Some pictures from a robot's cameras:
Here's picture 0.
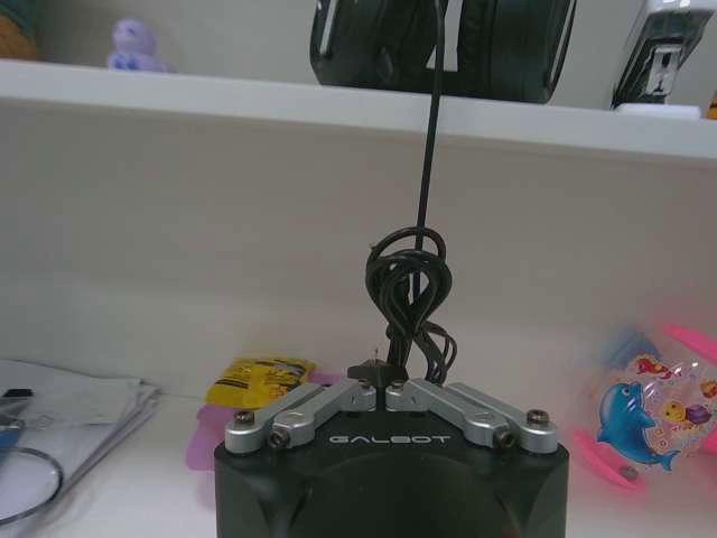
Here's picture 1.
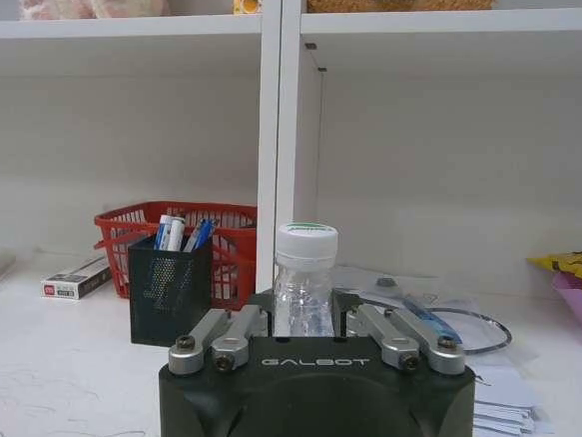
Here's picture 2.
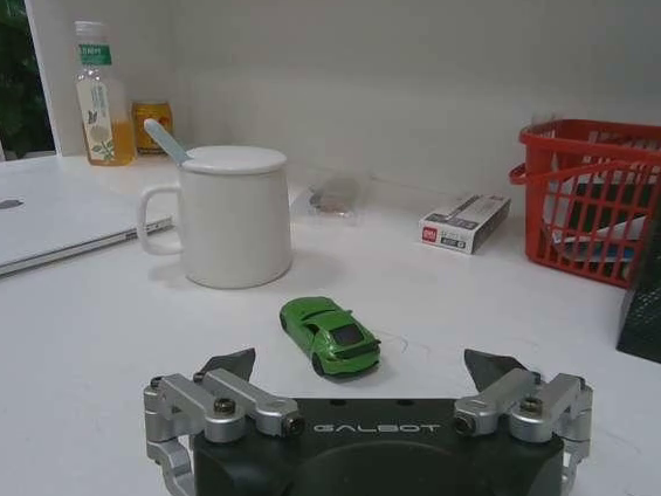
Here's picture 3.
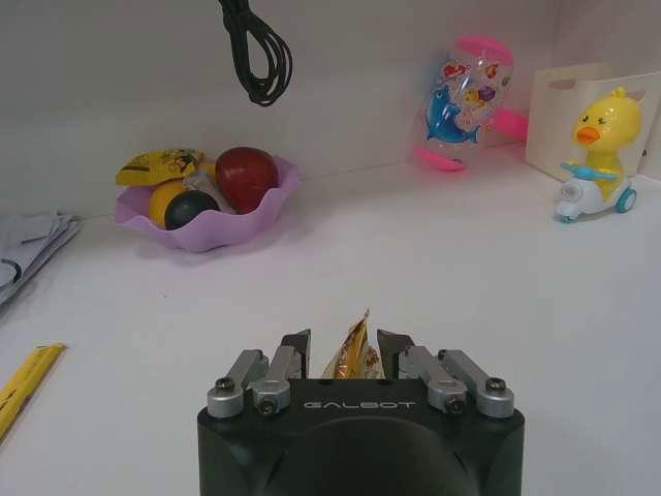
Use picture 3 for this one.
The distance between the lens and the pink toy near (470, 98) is 50.8 cm.
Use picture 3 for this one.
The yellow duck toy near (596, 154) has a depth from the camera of 39.9 cm.
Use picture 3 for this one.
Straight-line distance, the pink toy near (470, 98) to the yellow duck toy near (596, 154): 16.9 cm.
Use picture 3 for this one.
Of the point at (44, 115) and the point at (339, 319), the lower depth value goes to the point at (339, 319).
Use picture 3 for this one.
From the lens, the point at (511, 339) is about 28.7 cm away.
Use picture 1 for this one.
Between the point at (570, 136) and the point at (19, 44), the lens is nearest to the point at (19, 44).
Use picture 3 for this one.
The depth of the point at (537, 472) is 20.5 cm.
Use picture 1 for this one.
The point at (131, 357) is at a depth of 40.2 cm.
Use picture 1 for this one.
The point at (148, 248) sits 41.0 cm from the camera.
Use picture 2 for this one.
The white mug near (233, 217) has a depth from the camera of 33.9 cm.
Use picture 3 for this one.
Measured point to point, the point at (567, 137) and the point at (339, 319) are 37.0 cm apart.
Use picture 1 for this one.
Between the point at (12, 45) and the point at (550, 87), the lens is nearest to the point at (12, 45).
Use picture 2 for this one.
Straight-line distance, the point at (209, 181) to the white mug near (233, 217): 3.0 cm.
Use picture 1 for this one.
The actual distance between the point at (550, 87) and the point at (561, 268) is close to 25.3 cm.
